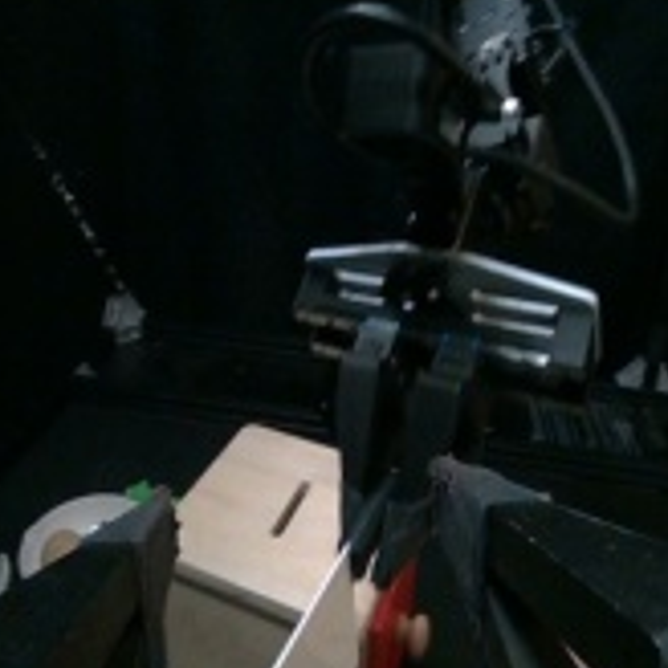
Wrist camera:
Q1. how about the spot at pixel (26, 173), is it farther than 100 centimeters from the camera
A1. Nope.

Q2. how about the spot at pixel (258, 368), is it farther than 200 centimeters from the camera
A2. Nope.

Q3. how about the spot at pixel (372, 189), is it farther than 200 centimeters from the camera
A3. Nope.

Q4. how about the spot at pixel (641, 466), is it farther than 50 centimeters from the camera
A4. Yep.

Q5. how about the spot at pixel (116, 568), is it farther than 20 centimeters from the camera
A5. Nope.

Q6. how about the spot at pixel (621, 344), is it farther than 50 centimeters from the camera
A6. Yep.

